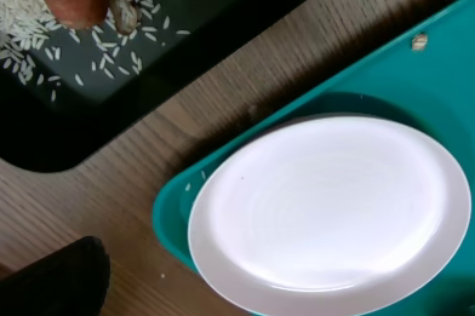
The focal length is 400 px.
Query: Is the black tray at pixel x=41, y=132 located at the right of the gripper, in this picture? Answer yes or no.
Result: no
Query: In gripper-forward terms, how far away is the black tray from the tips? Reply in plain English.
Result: 11.2 centimetres from the fingertips.
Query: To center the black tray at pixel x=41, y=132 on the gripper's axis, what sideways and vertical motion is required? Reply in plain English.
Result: Move 13.5 centimetres to the left and 2.5 centimetres down.
